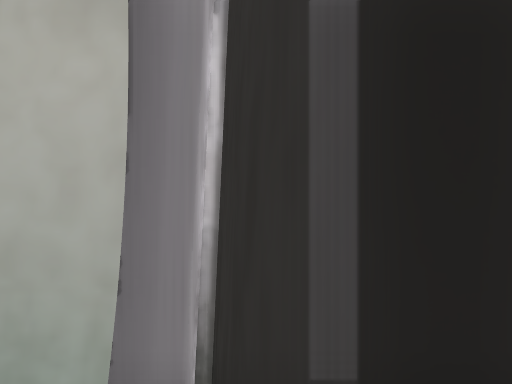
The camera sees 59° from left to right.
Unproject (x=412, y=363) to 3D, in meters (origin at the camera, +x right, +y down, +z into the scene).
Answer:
(0.085, 0.093, 0.245)

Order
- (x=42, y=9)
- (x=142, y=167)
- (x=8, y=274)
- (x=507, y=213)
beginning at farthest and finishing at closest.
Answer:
1. (x=42, y=9)
2. (x=8, y=274)
3. (x=507, y=213)
4. (x=142, y=167)

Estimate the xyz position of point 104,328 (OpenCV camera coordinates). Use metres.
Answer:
(-1.062, 0.957, 3.163)

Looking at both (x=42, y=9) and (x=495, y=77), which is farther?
(x=42, y=9)

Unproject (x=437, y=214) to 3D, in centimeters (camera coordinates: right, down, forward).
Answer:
(9.1, 1.1, 22.7)

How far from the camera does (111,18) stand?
351.6 centimetres

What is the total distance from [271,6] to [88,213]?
270.9 cm

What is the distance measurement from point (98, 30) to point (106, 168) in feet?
3.58

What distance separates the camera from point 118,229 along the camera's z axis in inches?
129.03

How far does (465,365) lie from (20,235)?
11.416 ft

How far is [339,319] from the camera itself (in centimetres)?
37.5

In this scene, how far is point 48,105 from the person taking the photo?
3.35 meters

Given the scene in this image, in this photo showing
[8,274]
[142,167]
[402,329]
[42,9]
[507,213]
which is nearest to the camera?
[142,167]

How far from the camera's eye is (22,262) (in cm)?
316.5

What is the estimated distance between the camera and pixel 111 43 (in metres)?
3.48

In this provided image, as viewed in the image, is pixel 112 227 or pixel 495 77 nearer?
pixel 495 77

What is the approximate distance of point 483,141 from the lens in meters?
0.19

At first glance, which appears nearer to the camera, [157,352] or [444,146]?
[157,352]

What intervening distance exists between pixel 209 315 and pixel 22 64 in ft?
7.64

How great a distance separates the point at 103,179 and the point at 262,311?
9.031ft

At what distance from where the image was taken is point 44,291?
315.3 cm

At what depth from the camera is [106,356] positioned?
10.290ft
